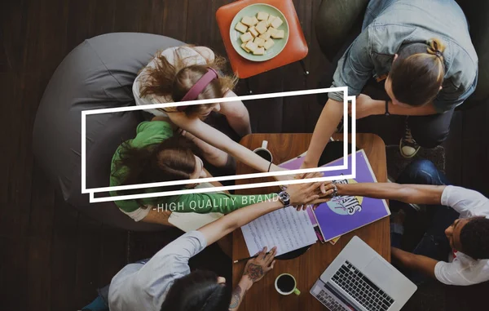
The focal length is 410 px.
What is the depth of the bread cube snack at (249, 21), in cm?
168.5
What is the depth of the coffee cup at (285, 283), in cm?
146.2
